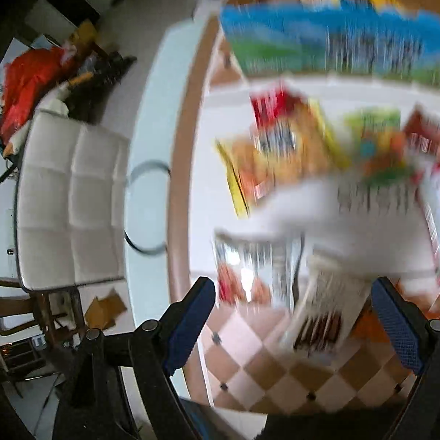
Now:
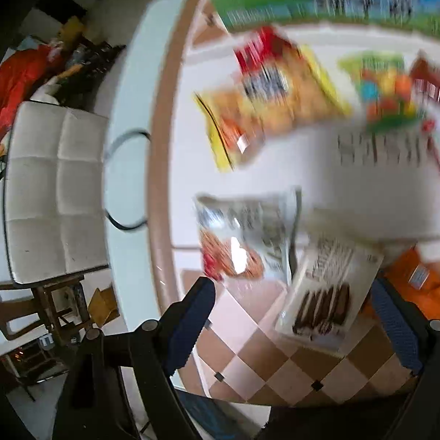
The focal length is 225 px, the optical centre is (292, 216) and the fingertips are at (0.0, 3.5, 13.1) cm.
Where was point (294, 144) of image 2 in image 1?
[300, 194]
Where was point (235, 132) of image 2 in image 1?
[251, 182]
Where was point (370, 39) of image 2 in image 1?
[372, 91]
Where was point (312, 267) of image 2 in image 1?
[312, 297]
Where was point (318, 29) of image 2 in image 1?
[326, 81]
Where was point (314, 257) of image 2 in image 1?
[314, 289]
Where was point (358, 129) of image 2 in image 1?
[355, 181]
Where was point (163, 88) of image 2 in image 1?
[182, 128]
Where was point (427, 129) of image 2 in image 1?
[415, 181]
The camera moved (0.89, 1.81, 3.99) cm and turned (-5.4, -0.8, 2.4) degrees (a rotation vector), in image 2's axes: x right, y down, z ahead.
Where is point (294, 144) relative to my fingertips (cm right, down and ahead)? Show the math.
In image 1: (300, 194)
Lens distortion: too large to triangulate
Depth ≈ 19.0 cm
Right of the camera ≈ 0.1 cm
Down from the camera ≈ -6.4 cm
From the fingertips = (right, down, depth) - fingertips = (0.1, -6.4, 19.0) - (0.0, 3.5, 13.1) = (0.1, -9.9, 5.9) cm
Between the fingers? no
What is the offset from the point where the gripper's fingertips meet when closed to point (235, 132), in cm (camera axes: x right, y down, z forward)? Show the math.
In image 1: (251, 182)
Lens distortion: too large to triangulate
Depth ≈ 19.3 cm
Right of the camera ≈ -5.3 cm
Down from the camera ≈ -7.8 cm
From the fingertips = (right, down, depth) - fingertips = (-5.3, -7.8, 19.3) - (0.0, 3.5, 13.1) = (-5.3, -11.3, 6.2) cm
Between the fingers? no
